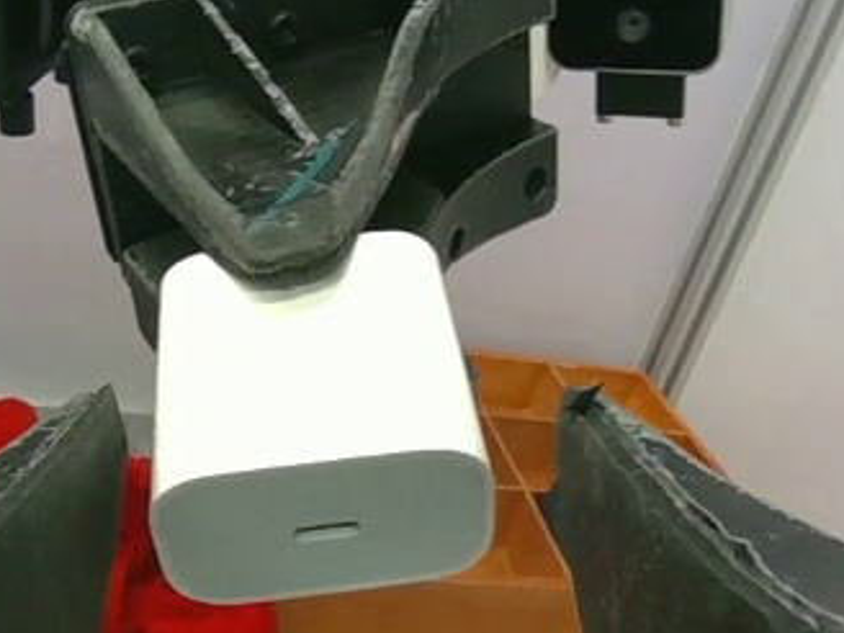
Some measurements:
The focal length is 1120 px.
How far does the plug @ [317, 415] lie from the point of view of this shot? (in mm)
~135 mm

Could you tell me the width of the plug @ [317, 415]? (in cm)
~4.0 cm

